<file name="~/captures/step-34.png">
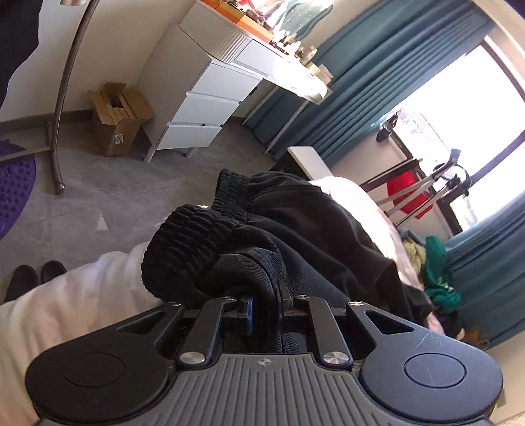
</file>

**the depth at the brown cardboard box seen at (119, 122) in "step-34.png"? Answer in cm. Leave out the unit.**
89.2

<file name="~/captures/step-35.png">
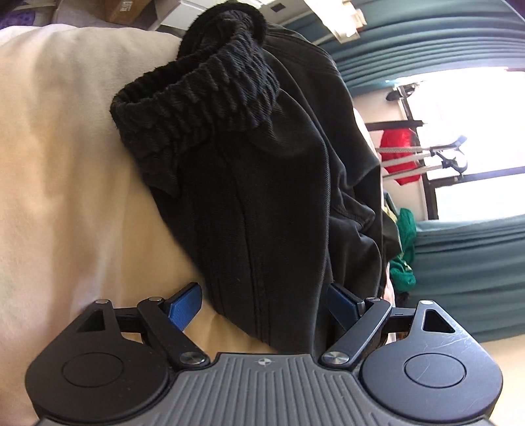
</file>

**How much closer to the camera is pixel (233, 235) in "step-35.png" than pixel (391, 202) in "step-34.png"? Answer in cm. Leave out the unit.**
128.4

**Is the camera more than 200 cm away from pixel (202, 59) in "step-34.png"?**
nope

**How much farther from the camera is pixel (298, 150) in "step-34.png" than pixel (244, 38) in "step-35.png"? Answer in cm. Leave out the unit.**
127.7

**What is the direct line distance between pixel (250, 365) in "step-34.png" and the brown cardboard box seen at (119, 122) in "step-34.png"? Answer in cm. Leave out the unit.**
117.9

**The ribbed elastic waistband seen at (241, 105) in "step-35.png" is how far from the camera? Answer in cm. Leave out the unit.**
11.4

